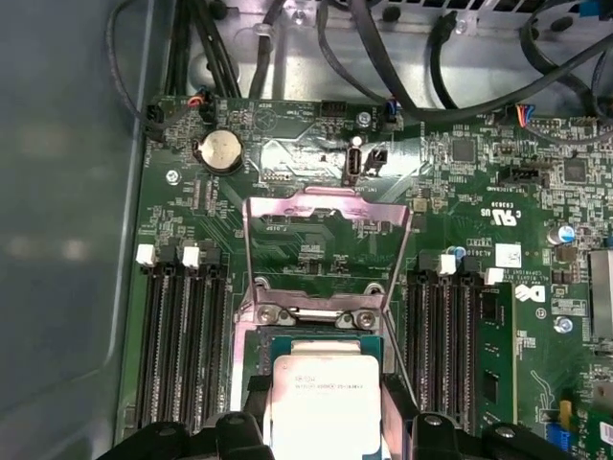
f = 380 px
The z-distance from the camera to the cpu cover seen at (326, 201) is 13.6 cm.
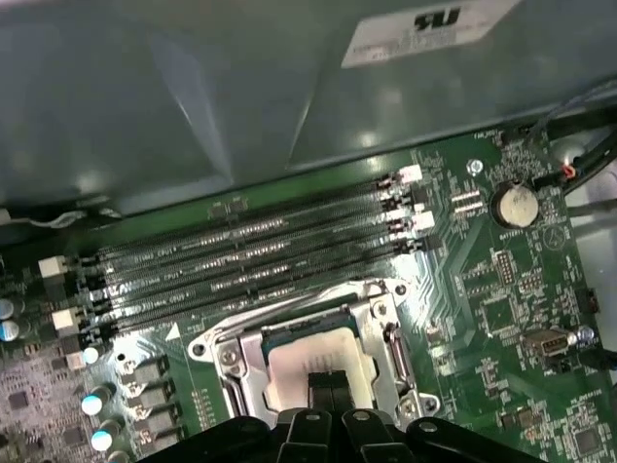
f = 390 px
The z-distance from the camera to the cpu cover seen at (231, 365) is 16.3 cm.
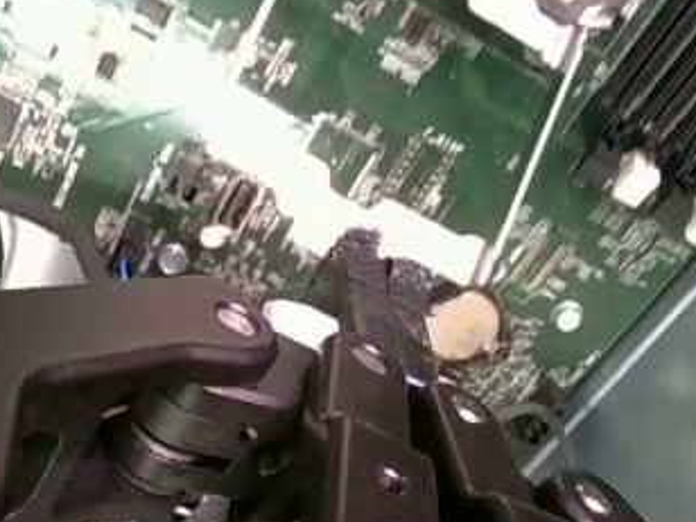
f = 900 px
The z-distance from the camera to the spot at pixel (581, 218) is 22.1 cm.
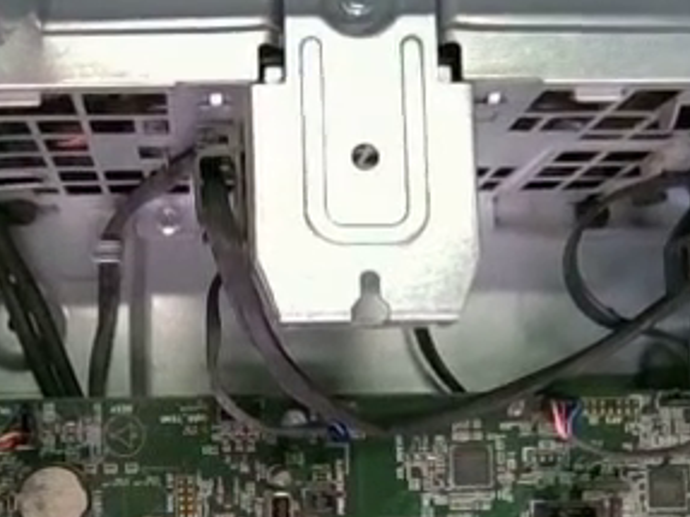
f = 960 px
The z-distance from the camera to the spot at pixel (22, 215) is 29.3 cm.
